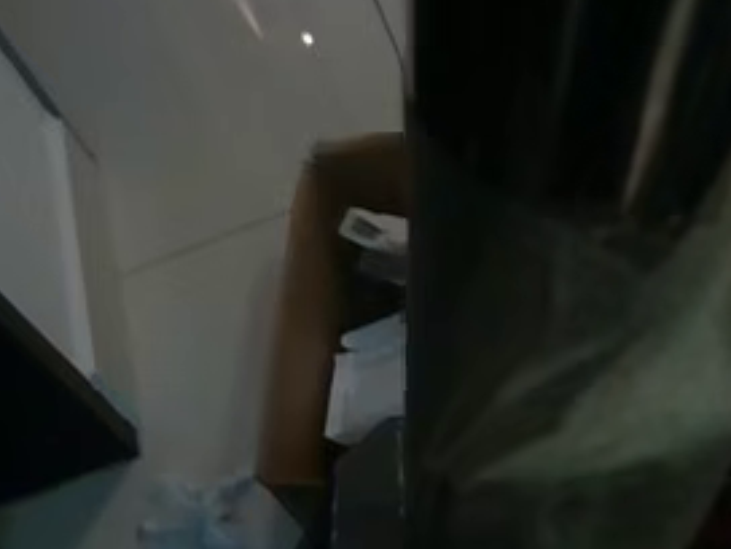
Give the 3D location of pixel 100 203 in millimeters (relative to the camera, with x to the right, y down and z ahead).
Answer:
(-266, -71, 1103)

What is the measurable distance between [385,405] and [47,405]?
290mm

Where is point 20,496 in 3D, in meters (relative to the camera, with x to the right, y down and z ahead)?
(-0.312, 0.202, 0.971)

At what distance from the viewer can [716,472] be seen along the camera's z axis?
0.194 ft

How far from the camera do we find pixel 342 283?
0.87 m

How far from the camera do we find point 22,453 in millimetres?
927

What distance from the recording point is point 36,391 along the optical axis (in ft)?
2.84

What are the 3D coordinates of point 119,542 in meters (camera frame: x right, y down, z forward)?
(-0.210, 0.230, 0.913)

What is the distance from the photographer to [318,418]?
805 millimetres

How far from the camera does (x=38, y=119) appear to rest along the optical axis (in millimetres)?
1095

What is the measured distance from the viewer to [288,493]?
723 millimetres

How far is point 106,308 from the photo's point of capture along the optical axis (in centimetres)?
100.8

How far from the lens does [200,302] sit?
3.326ft
